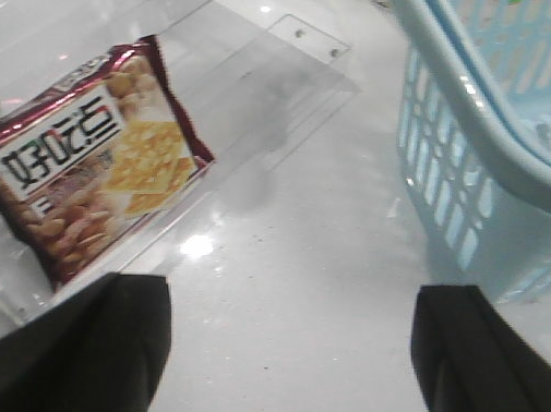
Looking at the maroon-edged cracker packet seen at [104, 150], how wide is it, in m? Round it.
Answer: 0.14 meters
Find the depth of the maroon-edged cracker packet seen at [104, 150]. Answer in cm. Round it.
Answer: 35 centimeters
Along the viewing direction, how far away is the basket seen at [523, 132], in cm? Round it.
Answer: 23 centimeters
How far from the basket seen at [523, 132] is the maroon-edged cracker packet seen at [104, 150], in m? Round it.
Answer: 0.26 meters
